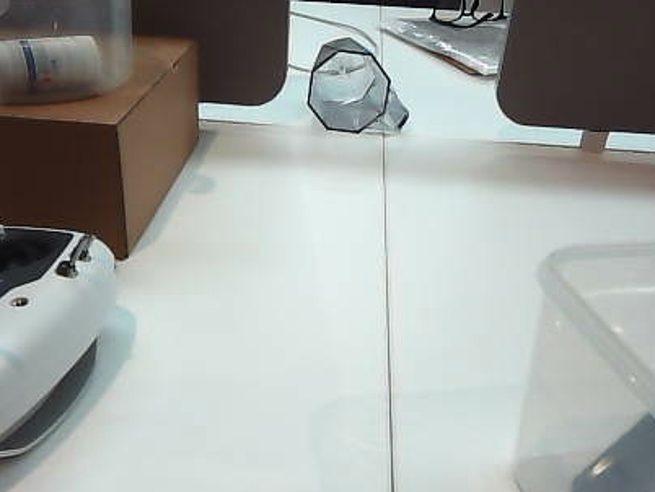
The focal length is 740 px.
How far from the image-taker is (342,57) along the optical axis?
0.711 m

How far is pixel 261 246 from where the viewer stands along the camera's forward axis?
1.686 feet

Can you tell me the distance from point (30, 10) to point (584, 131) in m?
0.515

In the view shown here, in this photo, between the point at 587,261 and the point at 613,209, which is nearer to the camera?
the point at 587,261

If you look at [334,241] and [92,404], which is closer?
[92,404]

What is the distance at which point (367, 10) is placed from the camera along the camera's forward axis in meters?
1.335

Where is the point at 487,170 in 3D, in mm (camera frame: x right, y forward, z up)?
(144, 676, 68)

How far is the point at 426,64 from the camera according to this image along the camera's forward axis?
1023mm

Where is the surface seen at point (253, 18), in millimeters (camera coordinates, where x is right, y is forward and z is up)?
(-68, 688, 208)

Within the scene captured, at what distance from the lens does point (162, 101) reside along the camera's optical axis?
549 millimetres

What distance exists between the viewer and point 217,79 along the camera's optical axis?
71.6 cm

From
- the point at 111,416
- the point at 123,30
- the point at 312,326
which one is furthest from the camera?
the point at 123,30

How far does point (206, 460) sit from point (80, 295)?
0.096m

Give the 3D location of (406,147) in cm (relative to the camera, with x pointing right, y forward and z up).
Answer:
(7.5, 71.6, 9.4)

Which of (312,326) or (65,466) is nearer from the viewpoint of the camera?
(65,466)

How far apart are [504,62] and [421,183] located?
0.152 meters

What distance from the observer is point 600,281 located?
0.302 meters

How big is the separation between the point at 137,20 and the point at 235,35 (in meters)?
0.091

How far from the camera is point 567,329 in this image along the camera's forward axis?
0.278 metres

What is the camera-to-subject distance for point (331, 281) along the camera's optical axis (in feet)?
1.568

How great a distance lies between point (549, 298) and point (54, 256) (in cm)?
23.3

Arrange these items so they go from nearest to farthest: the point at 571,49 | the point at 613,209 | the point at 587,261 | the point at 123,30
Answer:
the point at 587,261
the point at 123,30
the point at 613,209
the point at 571,49

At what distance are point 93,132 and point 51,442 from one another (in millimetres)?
197
